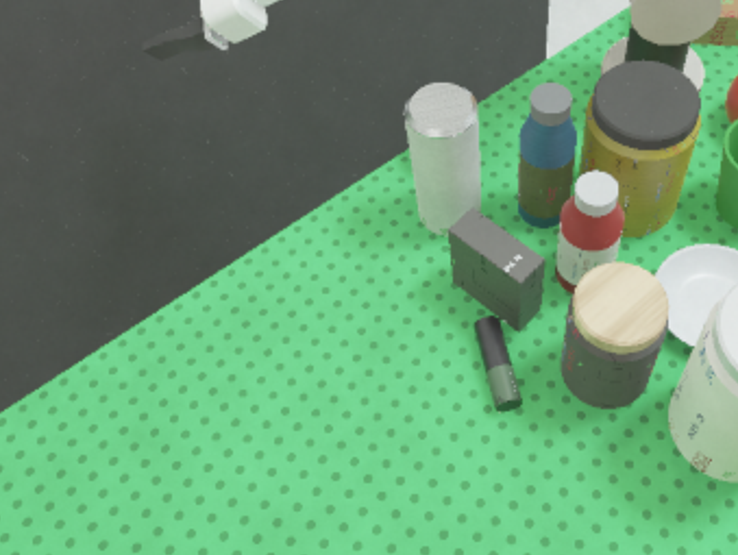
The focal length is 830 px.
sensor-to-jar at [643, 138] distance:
56.0 centimetres
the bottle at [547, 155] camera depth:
60.1 centimetres
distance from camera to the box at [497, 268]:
58.3 centimetres
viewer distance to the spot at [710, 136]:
70.8 centimetres
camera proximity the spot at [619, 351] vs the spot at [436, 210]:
The spot at [619, 351]
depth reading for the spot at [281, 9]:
100.8 centimetres
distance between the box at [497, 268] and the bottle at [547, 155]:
9.5 centimetres
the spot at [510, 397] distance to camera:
58.9 centimetres
